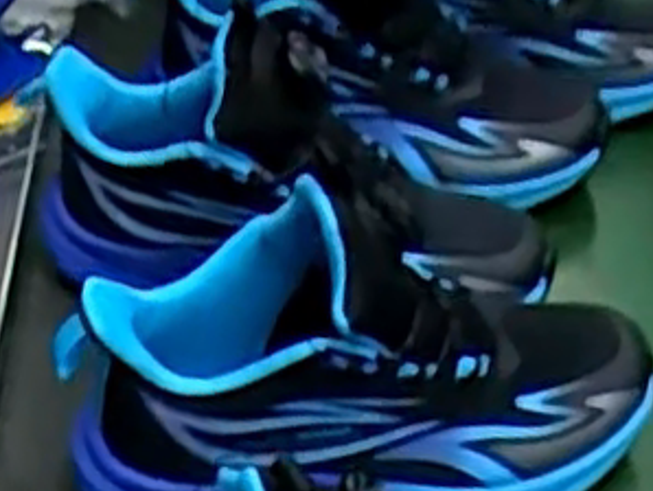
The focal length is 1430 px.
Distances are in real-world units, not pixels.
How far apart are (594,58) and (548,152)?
0.298ft

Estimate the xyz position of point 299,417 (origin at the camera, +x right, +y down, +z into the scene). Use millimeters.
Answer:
(-10, 64, 530)

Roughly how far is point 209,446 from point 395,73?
0.253 meters

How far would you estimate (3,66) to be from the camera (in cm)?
77.0

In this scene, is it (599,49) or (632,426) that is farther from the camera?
(599,49)

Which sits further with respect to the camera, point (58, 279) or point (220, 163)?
point (58, 279)

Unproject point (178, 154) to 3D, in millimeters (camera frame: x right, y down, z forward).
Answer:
(-63, -39, 611)

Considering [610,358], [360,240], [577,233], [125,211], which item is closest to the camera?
[360,240]

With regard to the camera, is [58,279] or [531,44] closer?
[58,279]

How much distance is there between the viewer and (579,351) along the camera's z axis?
1.922 feet

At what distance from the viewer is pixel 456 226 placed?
0.646m

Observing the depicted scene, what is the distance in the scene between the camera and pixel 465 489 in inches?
22.14

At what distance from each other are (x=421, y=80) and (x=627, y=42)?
12.8 cm

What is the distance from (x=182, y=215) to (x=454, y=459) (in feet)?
0.544

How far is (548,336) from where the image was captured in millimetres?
601

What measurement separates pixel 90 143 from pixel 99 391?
0.486 ft

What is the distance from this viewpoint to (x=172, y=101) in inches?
24.84

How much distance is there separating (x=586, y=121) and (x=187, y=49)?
0.654 ft

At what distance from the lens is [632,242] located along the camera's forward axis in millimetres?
721

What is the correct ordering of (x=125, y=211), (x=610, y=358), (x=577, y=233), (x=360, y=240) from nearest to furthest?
(x=360, y=240), (x=610, y=358), (x=125, y=211), (x=577, y=233)

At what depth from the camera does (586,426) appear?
1.884 feet

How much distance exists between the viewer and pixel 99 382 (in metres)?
0.533

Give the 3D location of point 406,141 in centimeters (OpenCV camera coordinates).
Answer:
(3.8, -5.0, 71.1)
